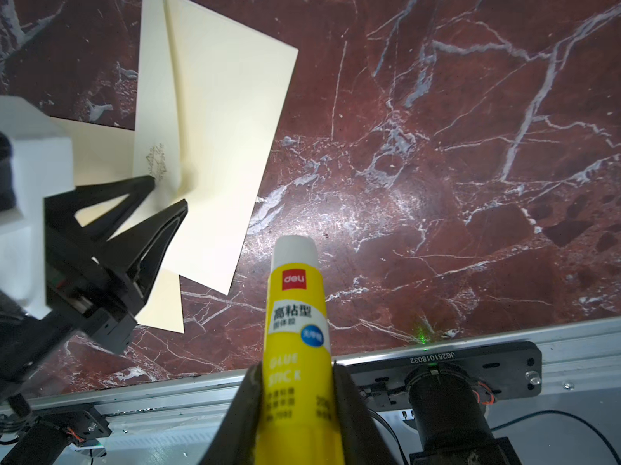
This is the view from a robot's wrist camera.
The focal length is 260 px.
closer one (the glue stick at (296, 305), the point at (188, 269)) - The glue stick at (296, 305)
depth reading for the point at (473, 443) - 23.3 centimeters
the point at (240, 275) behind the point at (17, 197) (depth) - 17.9 centimeters
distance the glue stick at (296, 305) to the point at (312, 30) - 17.1 centimeters
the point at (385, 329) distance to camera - 29.1 centimeters
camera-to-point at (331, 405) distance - 8.0 centimeters
